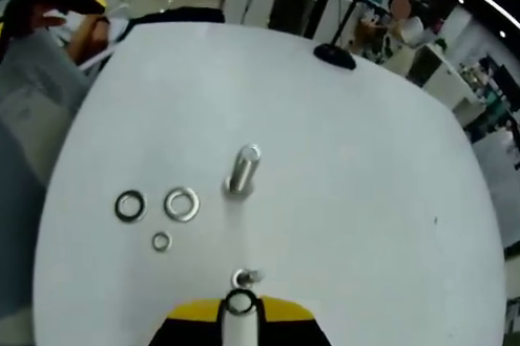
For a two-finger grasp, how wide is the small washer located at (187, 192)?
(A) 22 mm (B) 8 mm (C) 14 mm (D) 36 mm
D
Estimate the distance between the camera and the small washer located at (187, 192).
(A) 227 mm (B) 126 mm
A
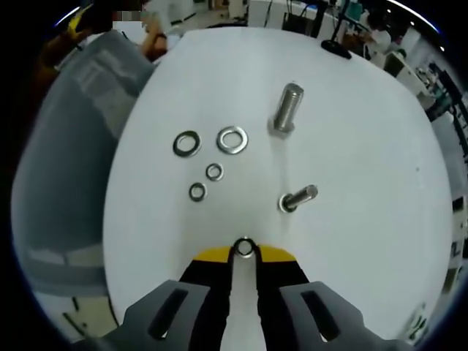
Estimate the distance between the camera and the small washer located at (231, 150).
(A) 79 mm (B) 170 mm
B
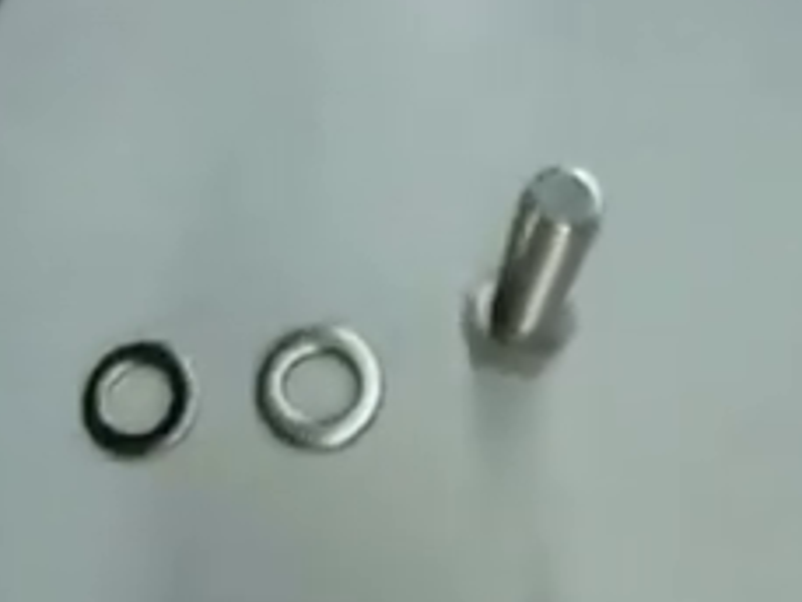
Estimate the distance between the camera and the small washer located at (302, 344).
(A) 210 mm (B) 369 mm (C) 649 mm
A
